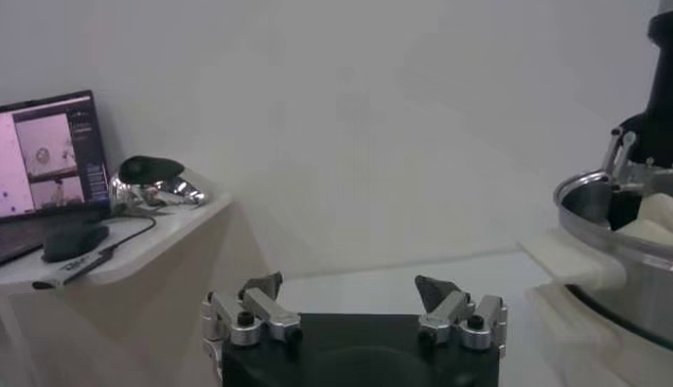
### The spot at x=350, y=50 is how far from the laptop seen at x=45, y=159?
68.0cm.

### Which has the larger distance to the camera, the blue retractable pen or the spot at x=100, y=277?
Blue retractable pen not visible.

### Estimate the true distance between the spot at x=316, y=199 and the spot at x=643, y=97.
60.0cm.

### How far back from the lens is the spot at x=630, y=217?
29.9cm.

